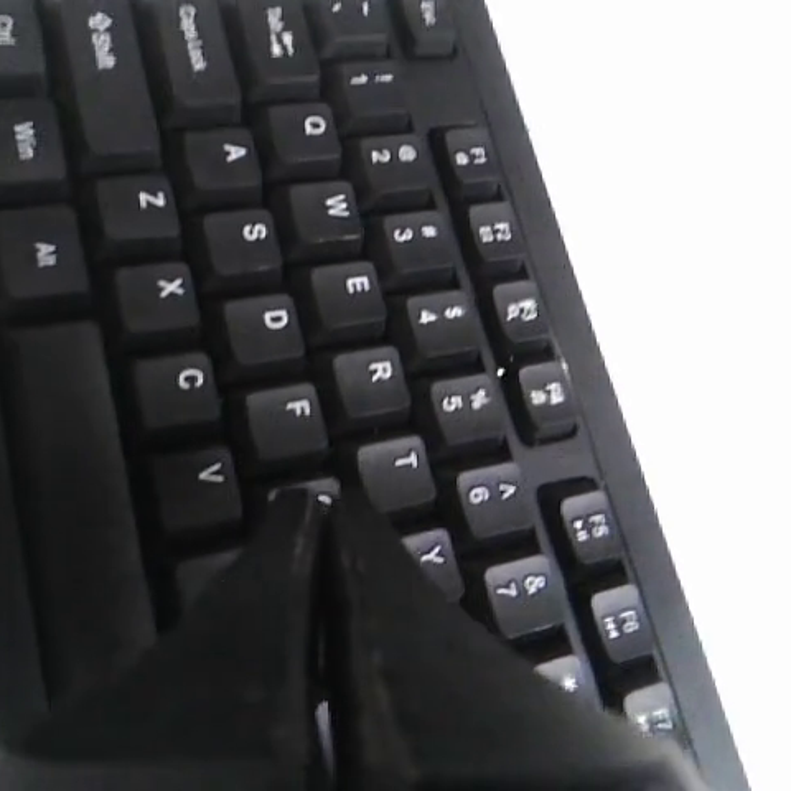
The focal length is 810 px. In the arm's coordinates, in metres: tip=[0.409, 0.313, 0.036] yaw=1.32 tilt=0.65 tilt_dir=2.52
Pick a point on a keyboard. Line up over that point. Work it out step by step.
Keyboard: at (213, 254)
Where the gripper would land: (274, 585)
Error right in the image ≈ -0.013 m
Error up in the image ≈ 0.063 m
Image right, in the arm's axes = (cos(yaw), sin(yaw)) = (cos(1.32), sin(1.32)) = (0.248, 0.969)
Image up, in the arm's axes = (-sin(yaw), cos(yaw)) = (-0.969, 0.248)
Move = error right · image right + error up · image up = -0.013 · (0.248, 0.969) + 0.063 · (-0.969, 0.248) = (-0.064, 0.003) m
New position = tip + move = (0.409, 0.313) + (-0.064, 0.003) = (0.345, 0.316) m
Distance to move = √((-0.064)² + 0.003²) = 0.064 m
Lined up before moving (within 0.02 m)? 0.064 ≥ 0.02, so no
